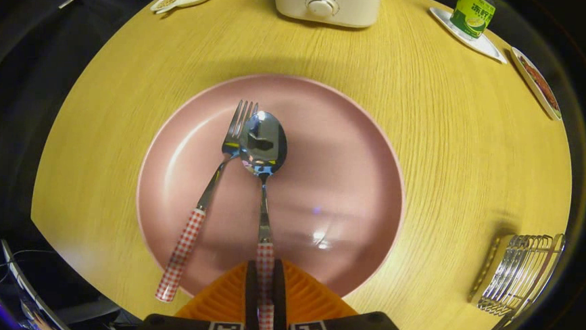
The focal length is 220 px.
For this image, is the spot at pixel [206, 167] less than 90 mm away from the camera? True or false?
False.
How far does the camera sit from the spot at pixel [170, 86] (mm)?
223 mm.
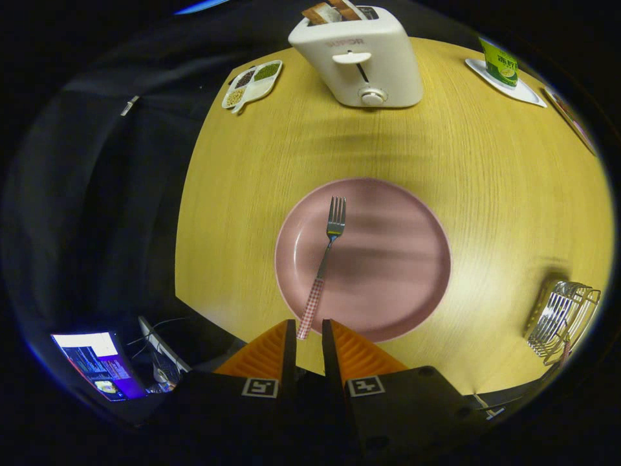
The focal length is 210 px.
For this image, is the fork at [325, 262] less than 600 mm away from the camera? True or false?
True.
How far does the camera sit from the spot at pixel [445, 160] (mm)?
205 mm.
